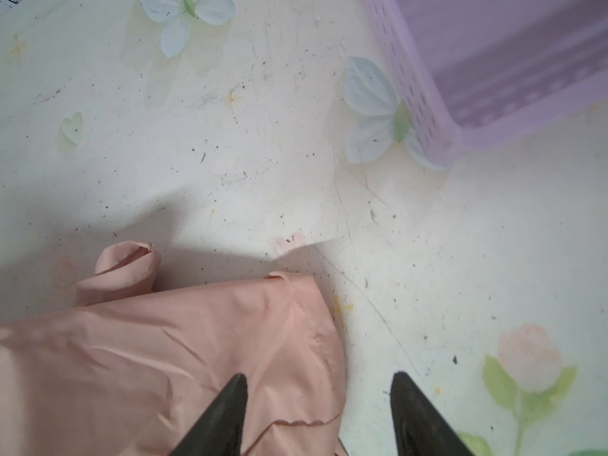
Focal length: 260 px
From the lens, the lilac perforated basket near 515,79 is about 18 cm away.
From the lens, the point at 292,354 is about 22 cm away.
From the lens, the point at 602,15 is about 16 cm away.
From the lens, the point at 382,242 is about 21 cm away.
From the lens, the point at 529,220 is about 18 cm away.
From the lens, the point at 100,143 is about 31 cm away.
